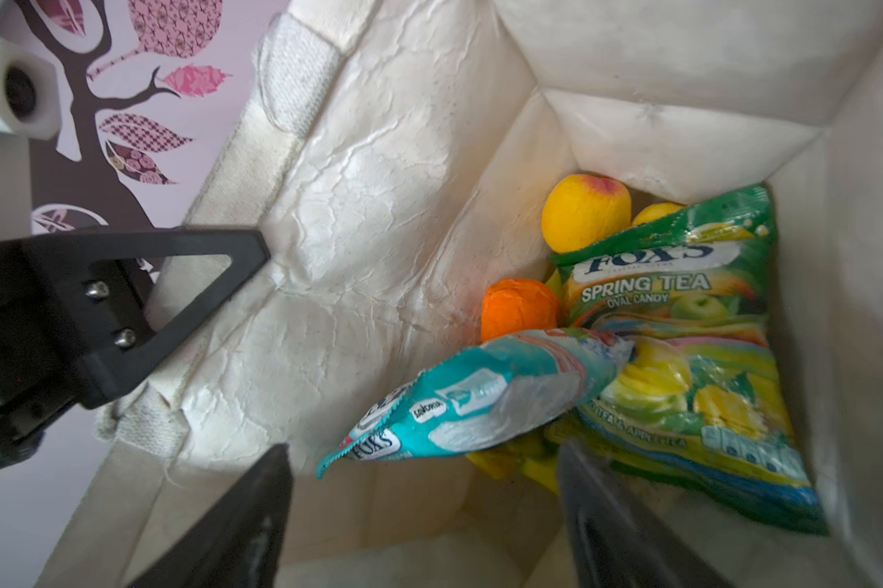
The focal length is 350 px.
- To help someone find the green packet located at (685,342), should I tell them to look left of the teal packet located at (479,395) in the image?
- No.
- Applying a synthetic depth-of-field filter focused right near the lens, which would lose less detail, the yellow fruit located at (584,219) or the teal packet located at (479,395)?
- The teal packet.
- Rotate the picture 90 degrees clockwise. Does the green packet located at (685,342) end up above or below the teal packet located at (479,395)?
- Below.
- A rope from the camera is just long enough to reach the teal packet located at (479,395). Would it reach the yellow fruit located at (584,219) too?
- No.
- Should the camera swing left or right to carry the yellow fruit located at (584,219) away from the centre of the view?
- Left.
